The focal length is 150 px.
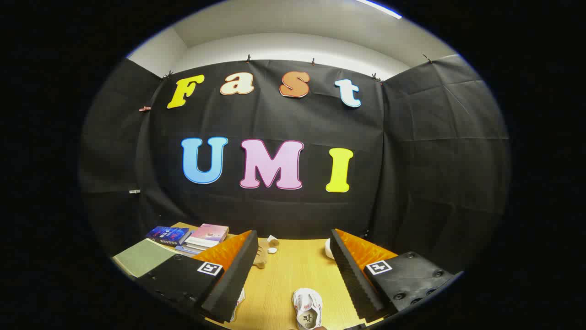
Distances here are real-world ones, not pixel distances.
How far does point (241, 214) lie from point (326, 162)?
0.62 meters

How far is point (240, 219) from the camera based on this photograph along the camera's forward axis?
0.82 meters

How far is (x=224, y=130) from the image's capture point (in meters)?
0.78

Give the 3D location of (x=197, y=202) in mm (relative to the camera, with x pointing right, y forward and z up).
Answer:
(-632, 786, -229)

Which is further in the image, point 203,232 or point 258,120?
point 258,120

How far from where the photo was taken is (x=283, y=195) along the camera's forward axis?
33.35 inches

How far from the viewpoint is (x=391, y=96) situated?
0.85 m

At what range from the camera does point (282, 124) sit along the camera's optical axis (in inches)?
32.77

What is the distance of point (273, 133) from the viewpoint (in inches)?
32.54

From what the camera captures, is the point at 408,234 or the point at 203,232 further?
the point at 408,234

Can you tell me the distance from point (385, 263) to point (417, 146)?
3.140 feet

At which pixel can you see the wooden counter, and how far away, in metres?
(293, 270), 0.483 metres

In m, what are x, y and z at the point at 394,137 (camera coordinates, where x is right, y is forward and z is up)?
(0.679, 0.864, 0.264)

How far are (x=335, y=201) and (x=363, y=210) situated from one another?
0.23 m

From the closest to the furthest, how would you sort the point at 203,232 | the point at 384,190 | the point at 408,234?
the point at 203,232
the point at 408,234
the point at 384,190

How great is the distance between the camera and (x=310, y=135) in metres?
0.86

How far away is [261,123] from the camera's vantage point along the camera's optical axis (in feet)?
2.67

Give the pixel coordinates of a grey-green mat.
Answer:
(139, 257)

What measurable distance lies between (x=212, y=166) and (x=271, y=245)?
598 millimetres
